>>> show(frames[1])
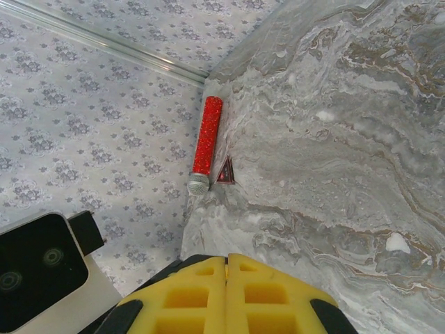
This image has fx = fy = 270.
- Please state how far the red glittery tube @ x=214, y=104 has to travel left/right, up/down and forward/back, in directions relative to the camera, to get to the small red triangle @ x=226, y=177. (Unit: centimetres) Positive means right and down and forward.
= (2.8, 16.8, -8.1)
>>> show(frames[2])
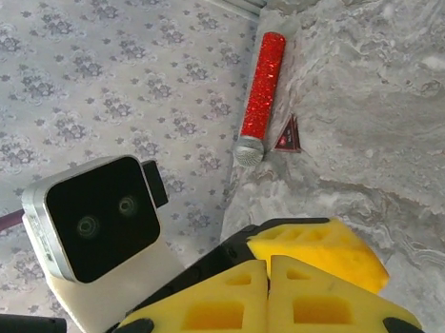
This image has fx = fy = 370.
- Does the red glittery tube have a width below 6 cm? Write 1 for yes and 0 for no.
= 1
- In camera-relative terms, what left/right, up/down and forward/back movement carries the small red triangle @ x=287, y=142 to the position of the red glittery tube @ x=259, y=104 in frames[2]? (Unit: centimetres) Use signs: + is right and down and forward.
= (-4.2, -6.2, 6.0)
